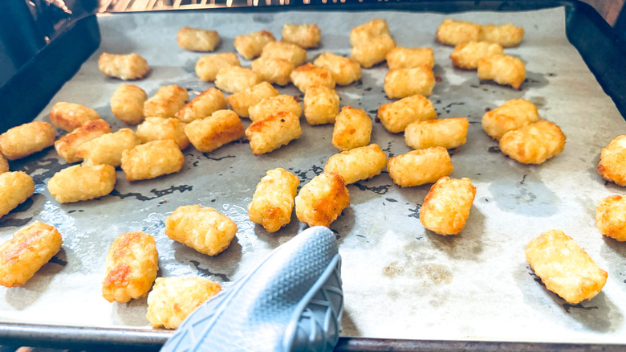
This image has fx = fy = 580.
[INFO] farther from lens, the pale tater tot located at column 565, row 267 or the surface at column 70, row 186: the surface at column 70, row 186
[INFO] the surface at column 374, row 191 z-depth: 25.0 centimetres
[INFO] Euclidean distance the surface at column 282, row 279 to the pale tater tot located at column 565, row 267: 10.1 centimetres
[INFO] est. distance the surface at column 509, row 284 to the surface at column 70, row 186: 18.0 centimetres
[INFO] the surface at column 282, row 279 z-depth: 16.6 centimetres
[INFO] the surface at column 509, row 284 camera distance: 20.4 centimetres
